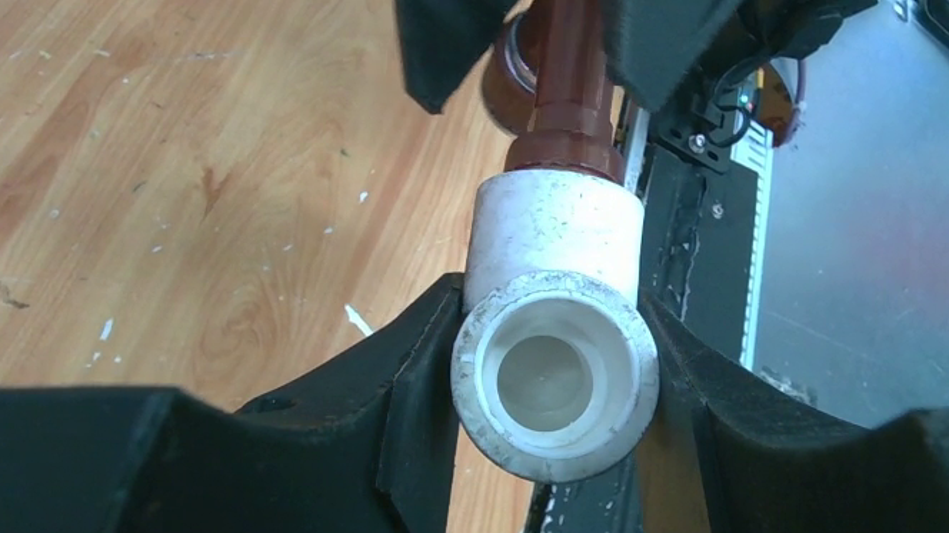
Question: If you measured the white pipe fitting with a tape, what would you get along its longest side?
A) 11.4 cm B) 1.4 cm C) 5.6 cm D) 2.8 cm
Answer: C

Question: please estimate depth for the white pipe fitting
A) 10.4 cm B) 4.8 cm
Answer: A

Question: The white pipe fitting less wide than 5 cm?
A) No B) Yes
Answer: B

